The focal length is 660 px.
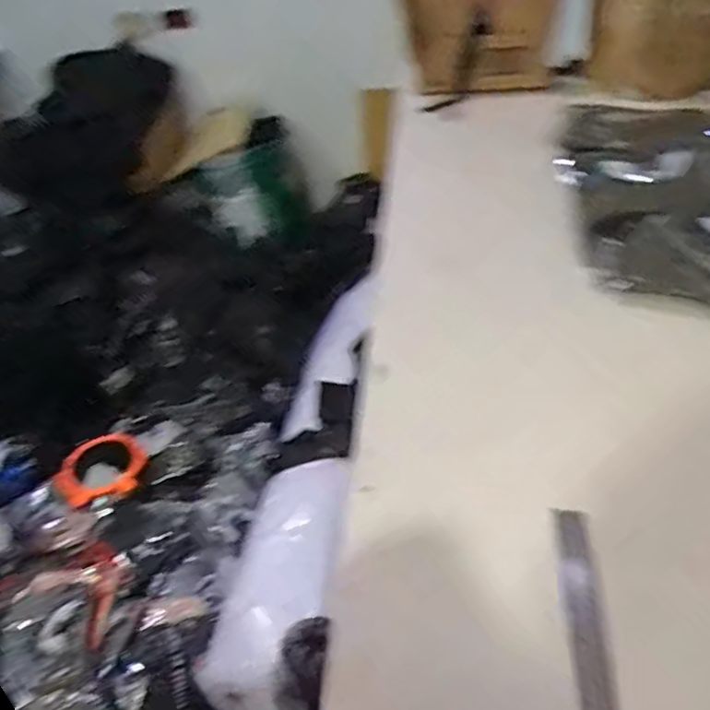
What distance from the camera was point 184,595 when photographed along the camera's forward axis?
4.522 feet

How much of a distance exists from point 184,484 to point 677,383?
4.068 ft

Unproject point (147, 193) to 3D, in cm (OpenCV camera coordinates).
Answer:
(-64.6, -50.5, 204.9)

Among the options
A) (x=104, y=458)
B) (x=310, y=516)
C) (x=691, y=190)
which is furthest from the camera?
(x=104, y=458)

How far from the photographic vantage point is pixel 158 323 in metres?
1.779

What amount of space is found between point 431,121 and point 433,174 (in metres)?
0.168

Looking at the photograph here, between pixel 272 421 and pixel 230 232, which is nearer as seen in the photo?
pixel 272 421

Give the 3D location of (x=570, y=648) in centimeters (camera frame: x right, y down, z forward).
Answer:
(17.4, 23.7, 53.1)

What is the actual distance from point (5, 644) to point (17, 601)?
0.274ft

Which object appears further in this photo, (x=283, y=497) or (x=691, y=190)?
(x=283, y=497)

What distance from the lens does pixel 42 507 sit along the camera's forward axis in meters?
1.644

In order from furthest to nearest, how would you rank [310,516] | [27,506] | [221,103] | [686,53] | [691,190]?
[221,103] > [27,506] > [310,516] > [686,53] > [691,190]

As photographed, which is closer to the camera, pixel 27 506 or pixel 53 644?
pixel 53 644

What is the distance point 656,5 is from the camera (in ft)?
3.720

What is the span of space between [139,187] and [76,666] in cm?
139.1

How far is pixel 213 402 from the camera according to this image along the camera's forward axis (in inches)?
69.93

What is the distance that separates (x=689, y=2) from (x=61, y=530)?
164.8 cm

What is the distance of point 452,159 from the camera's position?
4.709 feet

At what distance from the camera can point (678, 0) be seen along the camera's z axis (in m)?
1.122

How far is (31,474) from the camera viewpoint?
1702 millimetres

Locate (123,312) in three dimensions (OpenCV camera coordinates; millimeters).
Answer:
(-619, -115, 1755)

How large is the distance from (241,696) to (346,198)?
144.0 cm

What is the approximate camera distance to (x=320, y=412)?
1555 mm
